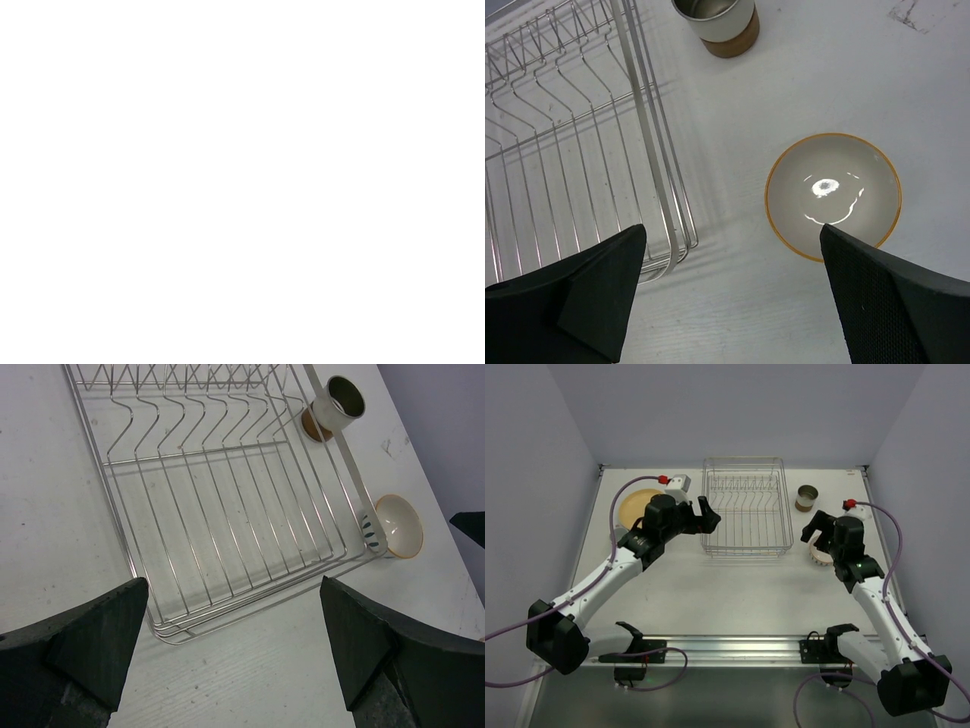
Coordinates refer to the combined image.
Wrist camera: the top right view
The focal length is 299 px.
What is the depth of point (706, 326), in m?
0.33
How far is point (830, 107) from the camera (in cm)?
31.5
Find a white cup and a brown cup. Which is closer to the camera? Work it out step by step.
White cup: pixel (833, 193), depth ≈ 30.4 cm
Brown cup: pixel (716, 23), depth ≈ 27.6 cm
Depths: 27.6 < 30.4
Closer to the camera: brown cup
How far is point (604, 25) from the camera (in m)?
0.41
